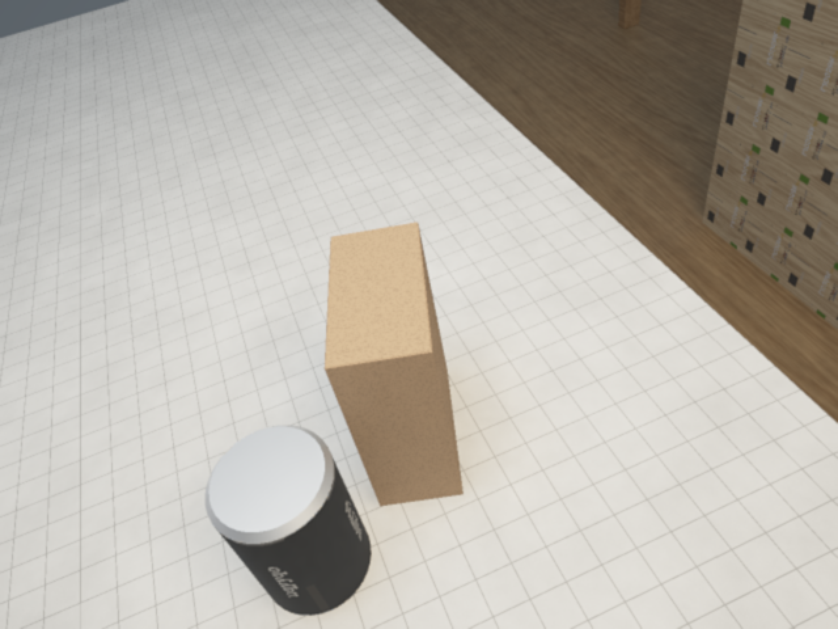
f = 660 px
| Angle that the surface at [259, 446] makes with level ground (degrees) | 0 |
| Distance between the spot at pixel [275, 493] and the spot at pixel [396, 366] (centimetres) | 9.5 |
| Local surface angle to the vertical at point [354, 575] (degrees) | 0 |
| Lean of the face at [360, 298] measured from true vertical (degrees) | 90 |
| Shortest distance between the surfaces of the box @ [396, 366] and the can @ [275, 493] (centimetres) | 1.7 |
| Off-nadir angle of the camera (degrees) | 45 |
